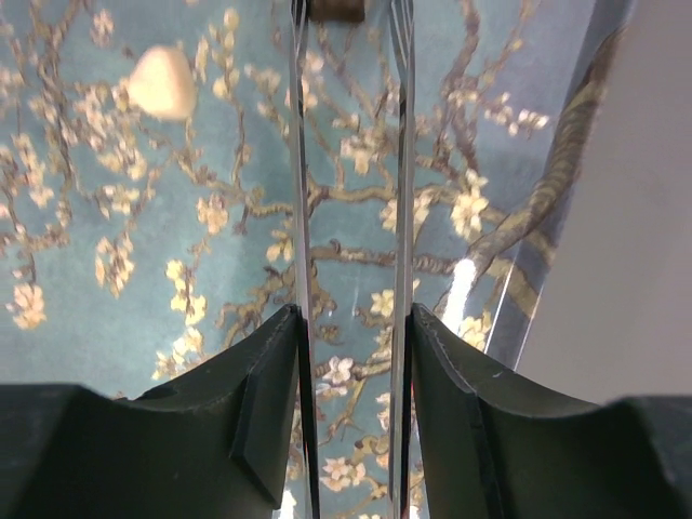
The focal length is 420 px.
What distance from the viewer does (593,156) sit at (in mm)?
223

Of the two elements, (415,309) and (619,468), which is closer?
(619,468)

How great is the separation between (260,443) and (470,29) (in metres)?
0.206

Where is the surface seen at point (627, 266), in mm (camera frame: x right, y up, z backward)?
(155, -4, -235)

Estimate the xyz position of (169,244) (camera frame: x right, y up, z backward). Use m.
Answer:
(-0.095, 0.008, -0.219)

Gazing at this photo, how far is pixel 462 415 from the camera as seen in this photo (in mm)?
74

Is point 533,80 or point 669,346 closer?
point 533,80

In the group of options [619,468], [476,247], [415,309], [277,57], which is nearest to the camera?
[619,468]

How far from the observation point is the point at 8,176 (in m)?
0.211

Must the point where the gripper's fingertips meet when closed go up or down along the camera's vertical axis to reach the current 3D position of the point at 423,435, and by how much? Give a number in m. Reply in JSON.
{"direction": "down", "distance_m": 0.030}

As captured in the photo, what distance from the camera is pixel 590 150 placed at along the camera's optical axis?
222 mm

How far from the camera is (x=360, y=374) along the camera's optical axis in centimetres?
23.8

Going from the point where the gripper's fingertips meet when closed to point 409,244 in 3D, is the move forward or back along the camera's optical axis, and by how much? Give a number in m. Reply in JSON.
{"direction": "forward", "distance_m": 0.074}

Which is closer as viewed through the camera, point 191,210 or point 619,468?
point 619,468

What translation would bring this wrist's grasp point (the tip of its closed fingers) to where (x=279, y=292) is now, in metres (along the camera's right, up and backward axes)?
(-0.039, 0.002, -0.077)

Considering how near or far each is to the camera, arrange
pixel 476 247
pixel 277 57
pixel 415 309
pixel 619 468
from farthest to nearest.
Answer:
1. pixel 476 247
2. pixel 277 57
3. pixel 415 309
4. pixel 619 468

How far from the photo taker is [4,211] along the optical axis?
214 mm

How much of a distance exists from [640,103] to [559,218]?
0.249ft

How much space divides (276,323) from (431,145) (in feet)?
0.443

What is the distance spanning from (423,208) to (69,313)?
198 millimetres

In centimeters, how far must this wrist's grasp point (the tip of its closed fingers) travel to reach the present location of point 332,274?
7.8

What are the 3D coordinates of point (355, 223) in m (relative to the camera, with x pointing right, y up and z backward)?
(0.002, 0.019, -0.220)

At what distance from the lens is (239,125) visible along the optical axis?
20.9 cm

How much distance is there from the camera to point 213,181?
21.4 cm

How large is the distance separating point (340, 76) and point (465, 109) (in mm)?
65

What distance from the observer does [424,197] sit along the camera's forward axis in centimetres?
21.9

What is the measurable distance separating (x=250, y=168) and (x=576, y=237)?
0.588 ft
